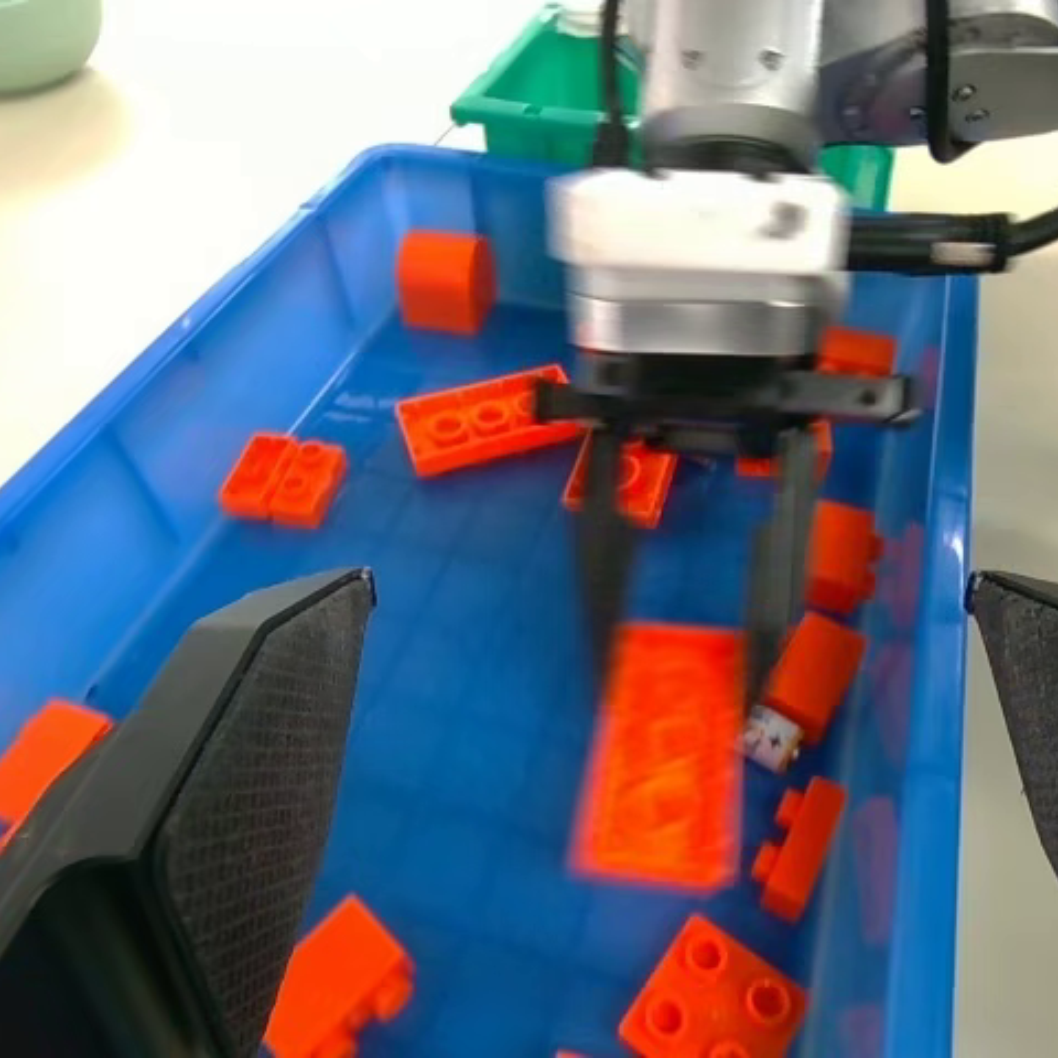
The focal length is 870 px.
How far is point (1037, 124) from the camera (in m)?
0.234
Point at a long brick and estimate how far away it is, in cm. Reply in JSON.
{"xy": [660, 750], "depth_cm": 21.8}
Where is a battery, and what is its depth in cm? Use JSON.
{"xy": [772, 737], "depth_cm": 21.9}
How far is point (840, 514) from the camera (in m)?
0.255
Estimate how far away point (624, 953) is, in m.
0.197
